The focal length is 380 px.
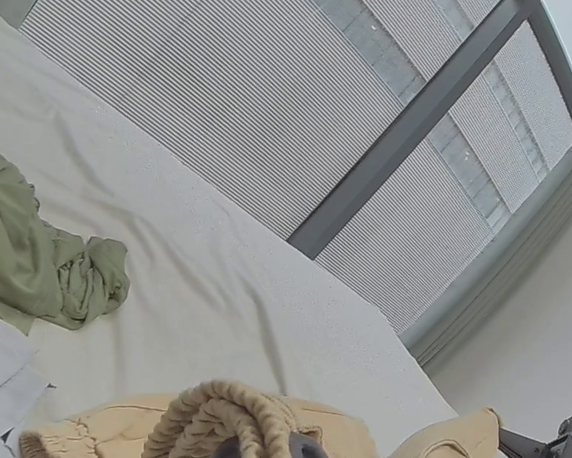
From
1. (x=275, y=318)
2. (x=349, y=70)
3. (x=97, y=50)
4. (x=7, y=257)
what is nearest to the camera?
(x=7, y=257)

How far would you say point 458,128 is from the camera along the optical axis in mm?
1665

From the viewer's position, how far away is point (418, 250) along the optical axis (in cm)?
185.4

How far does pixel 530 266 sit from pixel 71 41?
242.4 cm

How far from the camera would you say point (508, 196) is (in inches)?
75.54

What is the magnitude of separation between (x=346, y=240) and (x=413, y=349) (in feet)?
2.539

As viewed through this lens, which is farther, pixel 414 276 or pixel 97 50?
pixel 414 276

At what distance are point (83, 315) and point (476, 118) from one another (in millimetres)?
1847

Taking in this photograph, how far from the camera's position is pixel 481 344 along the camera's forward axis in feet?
6.493

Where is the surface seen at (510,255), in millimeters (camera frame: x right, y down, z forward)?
(1181, 134, 1869)

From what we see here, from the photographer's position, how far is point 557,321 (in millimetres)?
1739

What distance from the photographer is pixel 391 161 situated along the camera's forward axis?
62.53 inches

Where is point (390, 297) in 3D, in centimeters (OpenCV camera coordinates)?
(53.9, 34.5, 192.1)

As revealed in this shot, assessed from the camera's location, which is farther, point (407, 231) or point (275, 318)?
point (407, 231)

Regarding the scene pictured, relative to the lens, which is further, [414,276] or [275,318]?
[414,276]

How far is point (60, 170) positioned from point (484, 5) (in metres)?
1.902

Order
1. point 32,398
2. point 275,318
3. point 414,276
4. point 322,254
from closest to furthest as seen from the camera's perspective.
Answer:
1. point 32,398
2. point 275,318
3. point 322,254
4. point 414,276

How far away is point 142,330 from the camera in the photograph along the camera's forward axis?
33.4 centimetres

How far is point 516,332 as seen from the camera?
1.871 m

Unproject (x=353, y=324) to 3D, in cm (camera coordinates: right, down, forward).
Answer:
(18.3, 25.6, 101.3)

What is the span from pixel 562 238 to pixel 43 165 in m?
2.409

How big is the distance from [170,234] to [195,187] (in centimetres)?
41.1

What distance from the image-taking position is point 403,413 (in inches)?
27.50
